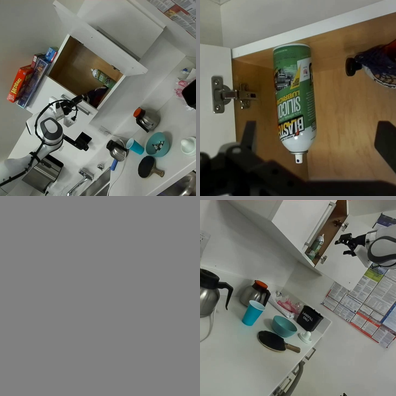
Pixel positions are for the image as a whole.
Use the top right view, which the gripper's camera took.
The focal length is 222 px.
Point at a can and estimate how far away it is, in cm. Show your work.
Position in the image: (295, 97)
Opposite edges: (290, 43), (300, 163)
Size in the image = sqrt((300 - 290)**2 + (163 - 43)**2) = 120 px
Actual size ~ 19.5 cm
Depth = focal length * actual size / size in the image = 222 * 19.5 / 120 = 36.1 cm
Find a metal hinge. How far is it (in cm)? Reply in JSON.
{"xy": [220, 94], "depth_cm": 40.0}
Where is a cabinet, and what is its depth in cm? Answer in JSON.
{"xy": [342, 125], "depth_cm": 59.2}
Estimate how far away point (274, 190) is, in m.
0.082
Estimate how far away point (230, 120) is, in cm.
41.0
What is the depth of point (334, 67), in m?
0.578
